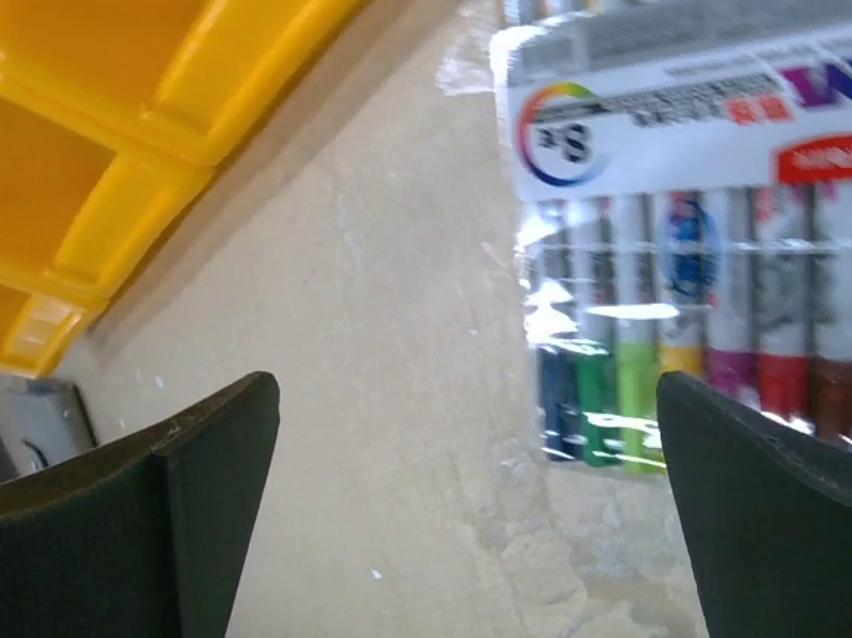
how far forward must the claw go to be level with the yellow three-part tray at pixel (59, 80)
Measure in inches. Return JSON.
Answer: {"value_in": 3.5}
